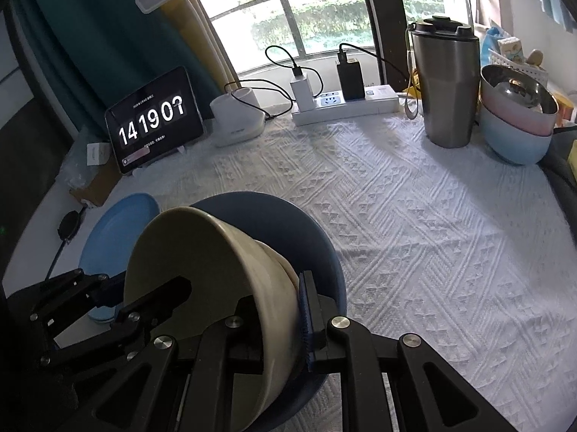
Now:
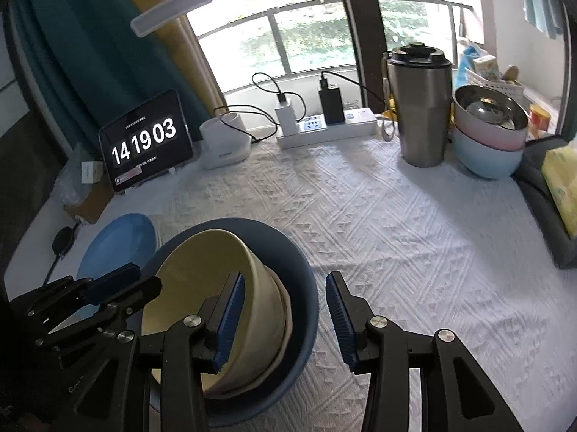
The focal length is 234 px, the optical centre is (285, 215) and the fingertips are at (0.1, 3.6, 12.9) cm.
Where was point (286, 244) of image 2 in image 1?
[307, 225]
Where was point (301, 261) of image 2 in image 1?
[324, 244]
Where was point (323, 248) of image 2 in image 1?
[344, 231]
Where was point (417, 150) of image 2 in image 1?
[444, 129]
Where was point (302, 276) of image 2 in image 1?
[327, 260]
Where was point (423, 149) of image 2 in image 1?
[449, 128]
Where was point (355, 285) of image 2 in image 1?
[380, 273]
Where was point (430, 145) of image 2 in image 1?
[456, 125]
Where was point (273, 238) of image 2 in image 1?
[289, 218]
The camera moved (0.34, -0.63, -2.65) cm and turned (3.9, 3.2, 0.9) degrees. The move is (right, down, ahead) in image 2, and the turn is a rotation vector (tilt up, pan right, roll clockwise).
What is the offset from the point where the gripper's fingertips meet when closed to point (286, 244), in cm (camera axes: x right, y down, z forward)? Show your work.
Same point in image 1: (307, 225)
Lens distortion: small
Corrected for the turn = (307, 225) rotated by (-3.9, -3.2, -0.9) degrees = (294, 241)
Shift in x = 294 − 286 = 8 px, too small to triangulate
Depth by eye ≈ 16.4 cm
Right of the camera = (x − centre x) × depth ÷ focal length = (286 − 285) × 16.4 ÷ 234 = 0.1 cm
Down from the camera = (y − centre y) × depth ÷ focal length = (244 − 215) × 16.4 ÷ 234 = 2.0 cm
From the fingertips = (right, down, depth) − fingertips = (0.1, 2.0, 16.4) − (0.1, 3.6, 12.9) = (0.0, -1.6, 3.5) cm
Between the fingers? no
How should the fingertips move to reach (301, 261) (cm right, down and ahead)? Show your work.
Same point in image 1: (324, 244)
Lens distortion: too large to triangulate
Depth by eye ≈ 15.0 cm
Right of the camera = (x − centre x) × depth ÷ focal length = (301 − 285) × 15.0 ÷ 234 = 1.0 cm
Down from the camera = (y − centre y) × depth ÷ focal length = (261 − 215) × 15.0 ÷ 234 = 2.9 cm
From the fingertips = (right, down, depth) − fingertips = (1.0, 2.9, 15.0) − (0.1, 3.6, 12.9) = (0.9, -0.7, 2.1) cm
Between the fingers? no
